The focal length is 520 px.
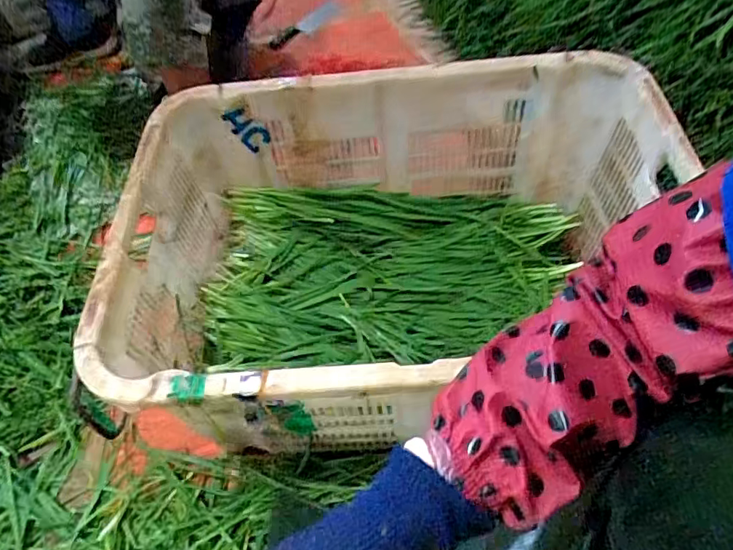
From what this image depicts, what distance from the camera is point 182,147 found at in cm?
76.6

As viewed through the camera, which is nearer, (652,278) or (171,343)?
(652,278)

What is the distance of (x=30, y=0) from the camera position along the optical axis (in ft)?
4.20

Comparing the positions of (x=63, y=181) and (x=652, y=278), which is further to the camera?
(x=63, y=181)

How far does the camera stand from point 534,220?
2.850ft

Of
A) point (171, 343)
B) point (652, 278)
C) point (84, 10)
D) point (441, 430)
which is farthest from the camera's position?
point (84, 10)

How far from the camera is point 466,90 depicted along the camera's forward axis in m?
0.74

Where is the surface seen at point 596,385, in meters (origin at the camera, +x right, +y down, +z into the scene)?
(0.133, 0.064, 0.299)

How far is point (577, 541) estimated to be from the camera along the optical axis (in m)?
0.32

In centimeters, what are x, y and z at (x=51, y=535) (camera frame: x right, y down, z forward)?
(-45.1, 37.4, 74.2)

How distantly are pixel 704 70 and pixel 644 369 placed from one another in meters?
0.72

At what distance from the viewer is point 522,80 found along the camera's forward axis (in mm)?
745

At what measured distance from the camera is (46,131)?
117.2cm

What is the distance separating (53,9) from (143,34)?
2.170ft

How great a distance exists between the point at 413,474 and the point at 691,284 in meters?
0.17

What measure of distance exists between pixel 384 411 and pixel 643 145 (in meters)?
0.47

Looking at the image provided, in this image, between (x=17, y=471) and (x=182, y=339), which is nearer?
(x=182, y=339)

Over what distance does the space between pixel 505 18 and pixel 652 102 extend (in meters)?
0.62

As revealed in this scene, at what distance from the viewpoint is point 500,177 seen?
0.88 metres

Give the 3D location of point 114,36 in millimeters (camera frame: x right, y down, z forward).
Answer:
(-626, -591, 1284)

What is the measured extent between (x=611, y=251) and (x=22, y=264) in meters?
1.04

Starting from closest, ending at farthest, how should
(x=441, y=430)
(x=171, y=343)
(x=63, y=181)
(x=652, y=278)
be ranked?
1. (x=652, y=278)
2. (x=441, y=430)
3. (x=171, y=343)
4. (x=63, y=181)

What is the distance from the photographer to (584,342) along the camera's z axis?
0.981 feet
